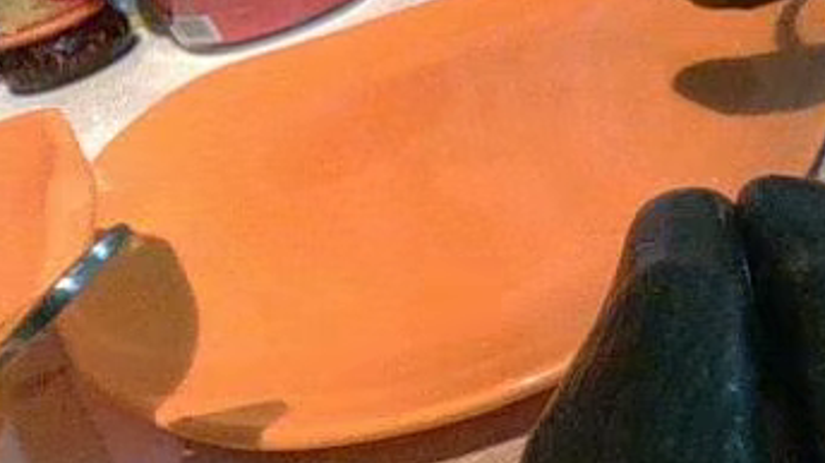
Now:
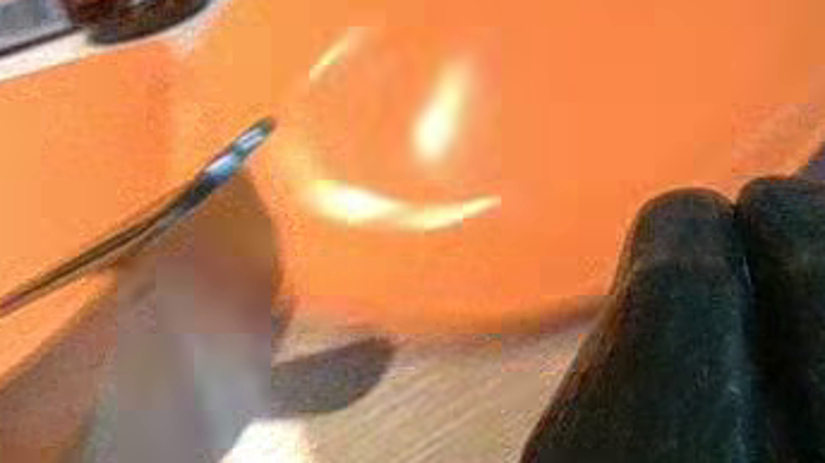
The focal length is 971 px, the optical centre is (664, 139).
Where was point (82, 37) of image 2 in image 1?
[0, 89]
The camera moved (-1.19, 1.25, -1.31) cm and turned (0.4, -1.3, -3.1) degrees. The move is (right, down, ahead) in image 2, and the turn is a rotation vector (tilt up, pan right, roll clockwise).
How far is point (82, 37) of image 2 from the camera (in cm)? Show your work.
Same point in image 1: (0, 89)
Lens distortion: too large to triangulate
Estimated depth ≈ 45.7 cm
